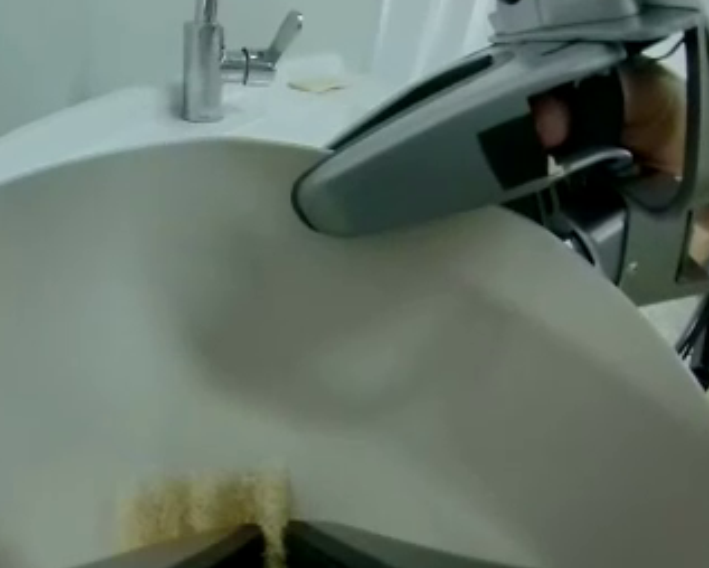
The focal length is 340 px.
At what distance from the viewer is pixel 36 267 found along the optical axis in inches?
3.52

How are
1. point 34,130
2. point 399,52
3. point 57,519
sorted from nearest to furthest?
point 57,519, point 34,130, point 399,52

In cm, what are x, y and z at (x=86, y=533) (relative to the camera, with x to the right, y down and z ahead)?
(-10.5, 9.8, 8.4)

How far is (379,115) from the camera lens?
0.138 metres

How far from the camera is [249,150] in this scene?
12.0 cm

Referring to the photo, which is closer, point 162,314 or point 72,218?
point 72,218

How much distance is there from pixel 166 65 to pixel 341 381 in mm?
594

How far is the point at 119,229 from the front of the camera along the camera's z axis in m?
0.108

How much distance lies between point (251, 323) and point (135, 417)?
63mm

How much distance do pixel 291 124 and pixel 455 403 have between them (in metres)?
0.422

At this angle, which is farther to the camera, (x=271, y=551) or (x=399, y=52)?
(x=399, y=52)

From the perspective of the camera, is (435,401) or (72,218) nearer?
(72,218)

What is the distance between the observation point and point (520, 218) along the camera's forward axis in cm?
12.3

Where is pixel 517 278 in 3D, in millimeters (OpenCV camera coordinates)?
(59, -3, 125)

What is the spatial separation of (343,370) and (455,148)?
0.091 meters

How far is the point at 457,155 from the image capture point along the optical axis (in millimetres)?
98

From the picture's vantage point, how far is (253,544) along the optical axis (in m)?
0.079

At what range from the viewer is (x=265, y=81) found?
1.195 feet

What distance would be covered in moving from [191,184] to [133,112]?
11.52 inches

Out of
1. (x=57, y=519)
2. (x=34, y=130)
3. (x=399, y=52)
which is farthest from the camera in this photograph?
(x=399, y=52)

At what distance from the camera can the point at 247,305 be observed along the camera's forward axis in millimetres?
132

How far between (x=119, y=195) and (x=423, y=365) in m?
0.135

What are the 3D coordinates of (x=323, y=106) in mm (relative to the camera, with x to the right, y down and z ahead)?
(-40, -287, 535)
